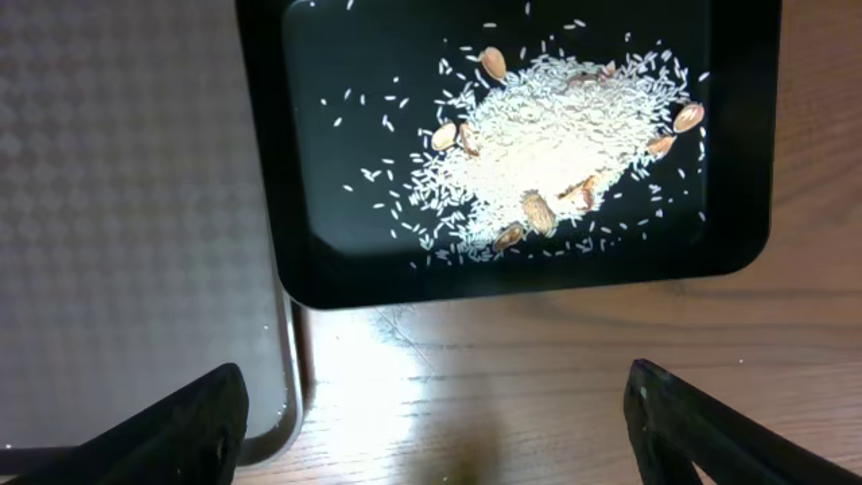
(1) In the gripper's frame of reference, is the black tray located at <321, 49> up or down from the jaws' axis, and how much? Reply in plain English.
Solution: In the gripper frame, the vertical correction needed to align with the black tray located at <321, 49> is 2.6 inches up.
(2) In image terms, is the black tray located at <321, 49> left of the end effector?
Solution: Yes
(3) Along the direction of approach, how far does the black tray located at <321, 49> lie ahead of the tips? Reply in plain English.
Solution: Measured along the approach axis, the fingertips are short of the black tray located at <321, 49> by 8.2 inches.
